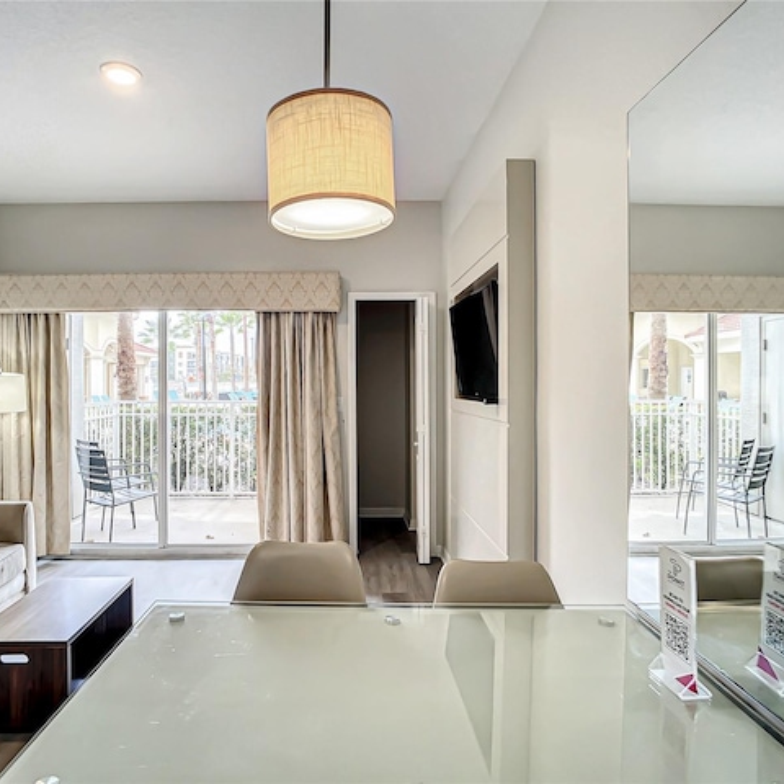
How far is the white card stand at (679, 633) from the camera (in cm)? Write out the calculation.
Opposite edges: (664, 547), (683, 701)
Physical size: about 32.9 cm
Size in pixels = sqrt((683 - 664)^2 + (701 - 547)^2) = 155 px
Focal length: about 570 px
Distance = focal length * physical size / size in pixels = 570 * 32.9 / 155 = 121.0 cm
